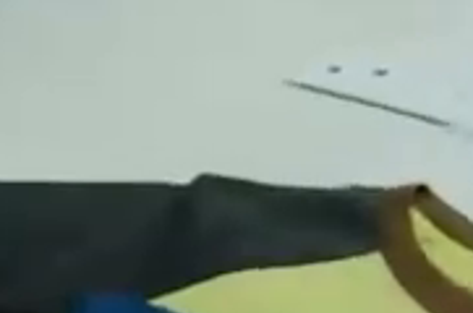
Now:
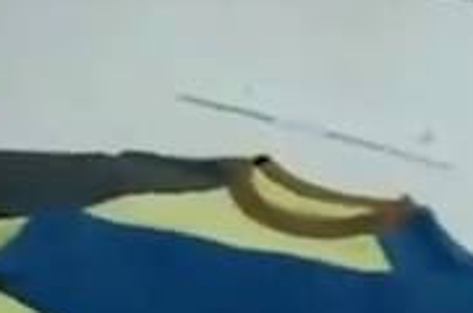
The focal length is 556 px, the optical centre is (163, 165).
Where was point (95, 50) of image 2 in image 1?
[139, 11]
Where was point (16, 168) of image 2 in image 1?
[50, 220]
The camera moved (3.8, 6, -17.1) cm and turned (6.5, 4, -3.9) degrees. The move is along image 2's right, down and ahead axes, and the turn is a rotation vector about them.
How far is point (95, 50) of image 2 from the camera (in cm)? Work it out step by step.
Same point in image 1: (139, 11)
Lens distortion: too large to triangulate
Depth by eye ≈ 78.6 cm
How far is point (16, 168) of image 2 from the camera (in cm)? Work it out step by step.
Same point in image 1: (50, 220)
Lens distortion: small
Without the rotation = (50, 220) rotated by (-6.5, -4, 3.9) degrees = (1, 277)
Shift in y = 277 - 168 = 109 px
Pixels from centre = 277 - 165 = 112 px
Depth = (focal length · move down - pixels from centre · move ahead) / shift = (556 · 6 - 112 · (-17.1)) / 109 = (3336 - (-1915.2)) / 109 = 5251.2 / 109 = 48.2 cm
